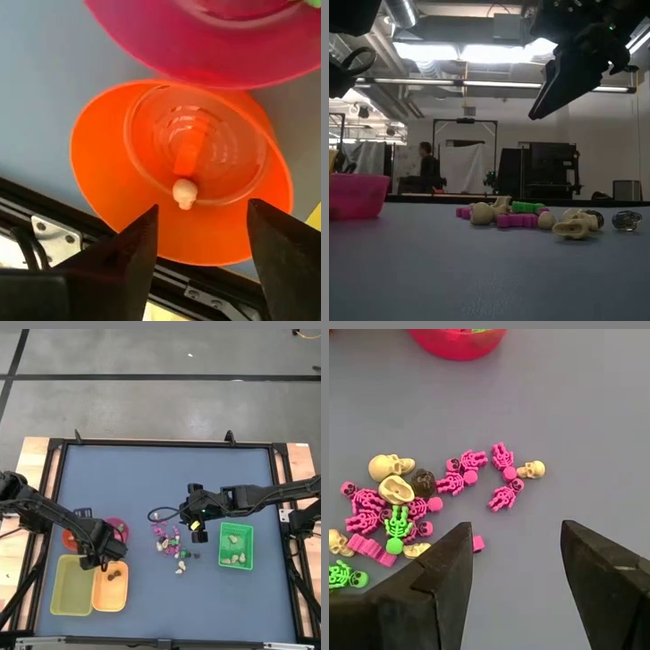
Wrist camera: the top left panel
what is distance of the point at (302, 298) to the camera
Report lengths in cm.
Approximately 6.6 centimetres.
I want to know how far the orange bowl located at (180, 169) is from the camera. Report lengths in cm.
Approximately 19.6 centimetres.
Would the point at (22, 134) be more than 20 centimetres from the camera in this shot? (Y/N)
Y.
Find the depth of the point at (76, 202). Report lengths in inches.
Approximately 10.5 inches.
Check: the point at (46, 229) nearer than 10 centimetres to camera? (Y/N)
N.
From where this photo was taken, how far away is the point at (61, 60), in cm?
Approximately 18.3 centimetres.
